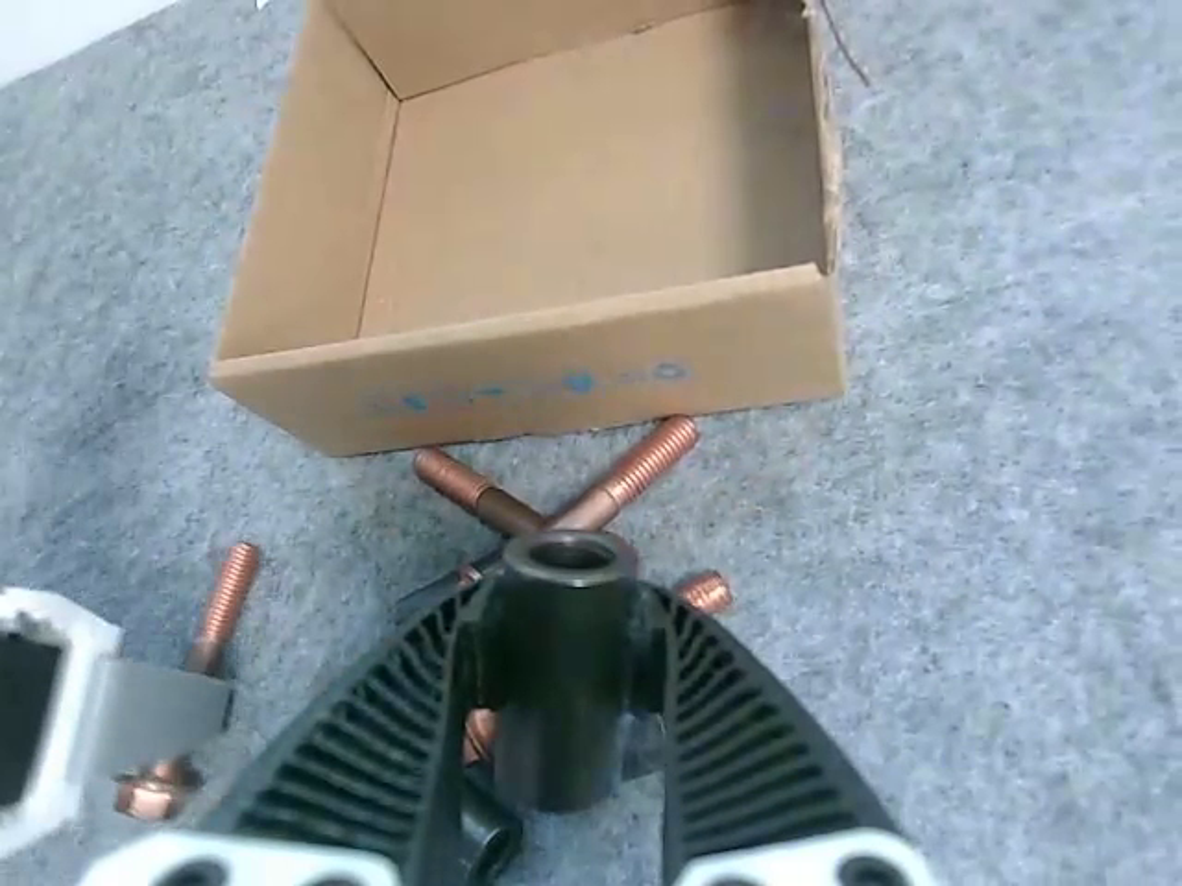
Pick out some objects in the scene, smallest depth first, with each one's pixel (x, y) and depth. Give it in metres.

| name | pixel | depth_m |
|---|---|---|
| copper bolt | [710, 593] | 0.192 |
| copper bolt | [671, 440] | 0.209 |
| copper bolt | [161, 790] | 0.212 |
| copper bolt | [471, 491] | 0.223 |
| open cardboard box | [473, 218] | 0.272 |

